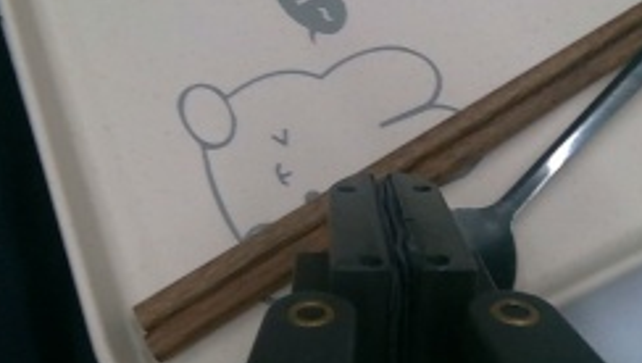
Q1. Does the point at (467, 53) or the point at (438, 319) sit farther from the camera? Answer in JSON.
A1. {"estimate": "point at (467, 53)"}

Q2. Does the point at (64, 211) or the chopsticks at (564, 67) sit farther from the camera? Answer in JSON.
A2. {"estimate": "chopsticks at (564, 67)"}

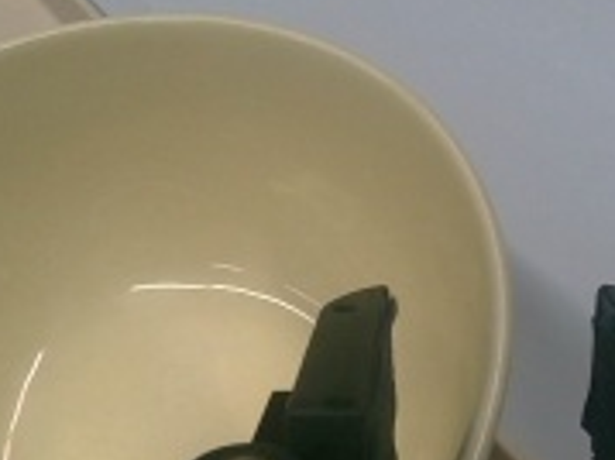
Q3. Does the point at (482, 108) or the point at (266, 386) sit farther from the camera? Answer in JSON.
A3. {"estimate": "point at (482, 108)"}

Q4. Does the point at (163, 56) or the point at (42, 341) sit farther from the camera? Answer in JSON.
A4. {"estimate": "point at (42, 341)"}

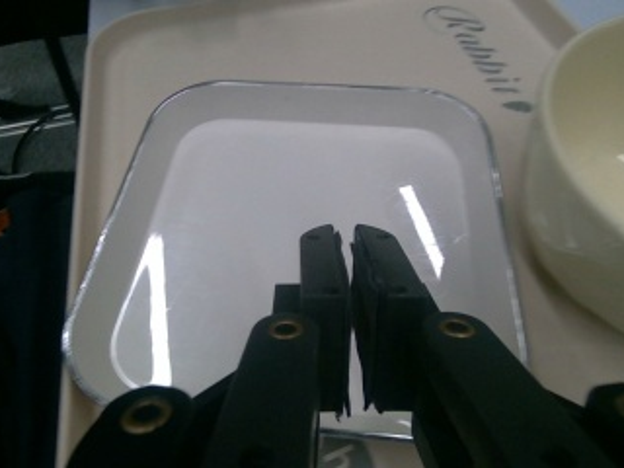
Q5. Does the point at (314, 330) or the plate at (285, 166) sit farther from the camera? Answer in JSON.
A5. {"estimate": "plate at (285, 166)"}

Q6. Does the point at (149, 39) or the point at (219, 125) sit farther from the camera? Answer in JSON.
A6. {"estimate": "point at (149, 39)"}

